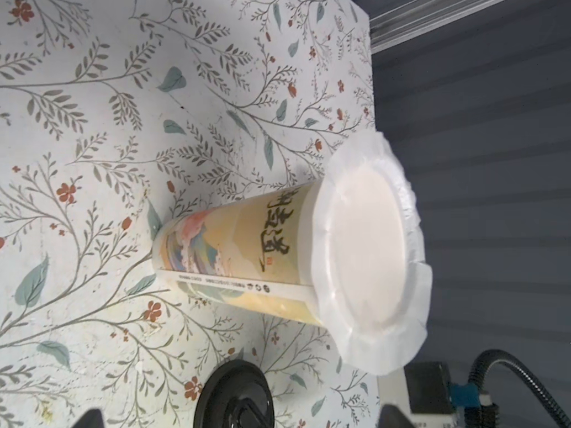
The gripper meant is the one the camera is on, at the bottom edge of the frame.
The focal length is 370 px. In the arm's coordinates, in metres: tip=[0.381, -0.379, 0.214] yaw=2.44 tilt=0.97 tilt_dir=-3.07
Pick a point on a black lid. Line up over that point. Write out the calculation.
Black lid: at (233, 411)
Going straight down, the gripper lands at: (12, 339)
Gap right in the picture ≈ 0.167 m
Gap up in the picture ≈ -0.074 m
Picture right, in the arm's axes = (cos(yaw), sin(yaw)) = (cos(2.44), sin(2.44)) = (-0.764, 0.645)
Picture up, in the arm's axes = (-sin(yaw), cos(yaw)) = (-0.645, -0.764)
Move = gap right · picture right + gap up · picture up = 0.167 · (-0.764, 0.645) + (-0.074) · (-0.645, -0.764) = (-0.080, 0.164) m
Goal = tip + move = (0.381, -0.379) + (-0.080, 0.164) = (0.301, -0.215) m
Length of the move = √((-0.080)² + 0.164²) = 0.182 m
Lined up to begin with (within 0.02 m)? 0.182 ≥ 0.02, so no
